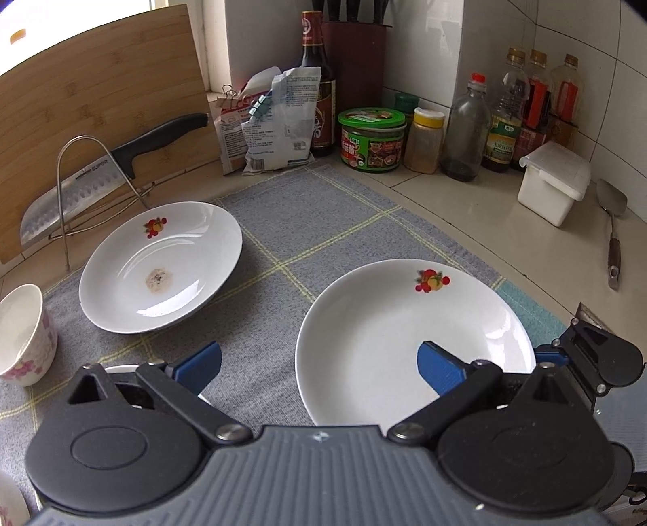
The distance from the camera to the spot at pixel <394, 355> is twenty-two centimetres.
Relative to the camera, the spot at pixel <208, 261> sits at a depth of twenty-nine centimetres.
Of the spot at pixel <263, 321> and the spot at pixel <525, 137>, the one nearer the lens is the spot at pixel <263, 321>.
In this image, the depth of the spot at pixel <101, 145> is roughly twenty-seven centimetres.
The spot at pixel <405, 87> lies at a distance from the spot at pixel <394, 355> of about forty-five centimetres.
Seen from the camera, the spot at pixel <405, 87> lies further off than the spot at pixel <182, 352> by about twenty-two centimetres.
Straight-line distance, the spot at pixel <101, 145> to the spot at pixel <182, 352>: twenty-seven centimetres.
